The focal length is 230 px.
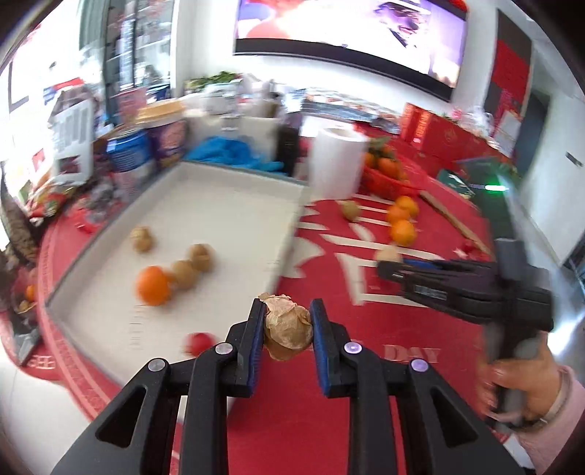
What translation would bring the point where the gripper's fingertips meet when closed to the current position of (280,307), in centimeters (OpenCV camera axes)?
(-0.4, -0.6, -2.2)

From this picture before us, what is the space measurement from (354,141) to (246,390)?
0.988 ft

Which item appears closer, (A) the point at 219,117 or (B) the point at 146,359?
(B) the point at 146,359

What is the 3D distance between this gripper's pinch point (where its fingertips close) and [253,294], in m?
0.081

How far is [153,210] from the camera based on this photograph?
0.267 meters

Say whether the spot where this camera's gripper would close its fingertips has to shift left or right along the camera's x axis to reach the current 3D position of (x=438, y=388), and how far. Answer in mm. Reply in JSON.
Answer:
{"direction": "right", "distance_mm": 49}

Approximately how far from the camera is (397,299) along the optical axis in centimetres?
22.1

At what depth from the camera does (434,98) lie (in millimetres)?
1312

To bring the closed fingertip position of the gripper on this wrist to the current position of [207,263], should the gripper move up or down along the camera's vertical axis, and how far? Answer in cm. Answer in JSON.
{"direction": "up", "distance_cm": 2.2}

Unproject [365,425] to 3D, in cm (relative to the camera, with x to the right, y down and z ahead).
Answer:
(2.0, 4.6, 4.2)

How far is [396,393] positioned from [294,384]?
112mm

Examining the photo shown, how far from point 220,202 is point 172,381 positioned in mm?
258

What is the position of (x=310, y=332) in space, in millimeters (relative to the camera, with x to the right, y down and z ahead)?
(11, 41, 104)

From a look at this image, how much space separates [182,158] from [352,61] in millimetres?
1754

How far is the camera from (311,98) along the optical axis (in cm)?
131.8

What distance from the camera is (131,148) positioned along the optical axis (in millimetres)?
217

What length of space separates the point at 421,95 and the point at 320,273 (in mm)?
2059

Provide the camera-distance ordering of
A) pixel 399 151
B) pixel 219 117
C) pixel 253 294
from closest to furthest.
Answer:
pixel 253 294, pixel 219 117, pixel 399 151

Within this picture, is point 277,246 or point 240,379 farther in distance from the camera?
point 277,246

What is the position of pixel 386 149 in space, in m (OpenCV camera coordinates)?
(0.174, -0.177, 0.343)

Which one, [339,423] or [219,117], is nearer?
[339,423]

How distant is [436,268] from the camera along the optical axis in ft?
0.662

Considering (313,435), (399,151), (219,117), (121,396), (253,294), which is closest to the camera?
(121,396)

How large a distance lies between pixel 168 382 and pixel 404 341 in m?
0.206

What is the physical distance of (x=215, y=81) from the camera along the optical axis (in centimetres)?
140.8

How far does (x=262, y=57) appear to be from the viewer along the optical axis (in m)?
1.337

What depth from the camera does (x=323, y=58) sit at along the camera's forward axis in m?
1.270
